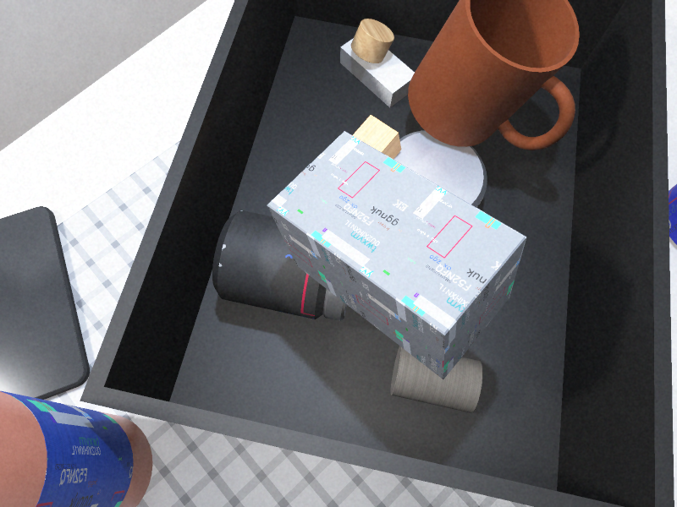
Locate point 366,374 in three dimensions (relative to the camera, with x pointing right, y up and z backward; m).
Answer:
(0.021, -0.091, -0.391)

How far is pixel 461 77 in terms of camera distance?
35.5 cm

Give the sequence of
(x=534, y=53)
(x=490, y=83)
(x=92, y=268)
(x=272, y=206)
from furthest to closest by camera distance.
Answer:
(x=92, y=268) > (x=534, y=53) > (x=490, y=83) > (x=272, y=206)

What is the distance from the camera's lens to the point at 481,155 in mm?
463

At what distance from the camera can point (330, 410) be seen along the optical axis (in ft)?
1.250

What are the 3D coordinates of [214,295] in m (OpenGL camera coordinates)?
(-0.097, -0.033, -0.411)

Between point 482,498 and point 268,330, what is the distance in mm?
194

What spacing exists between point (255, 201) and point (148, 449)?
206mm

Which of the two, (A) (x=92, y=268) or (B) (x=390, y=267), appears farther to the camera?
(A) (x=92, y=268)

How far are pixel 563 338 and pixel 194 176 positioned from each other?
0.977ft

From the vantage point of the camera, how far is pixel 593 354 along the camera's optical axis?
0.353m

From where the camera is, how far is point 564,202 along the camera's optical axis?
44.8 centimetres

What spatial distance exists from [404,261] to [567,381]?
8.16 inches

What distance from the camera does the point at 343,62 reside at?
49.3cm

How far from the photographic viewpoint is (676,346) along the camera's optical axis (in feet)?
1.336

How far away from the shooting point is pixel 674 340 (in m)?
0.409

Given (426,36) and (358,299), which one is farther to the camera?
(426,36)
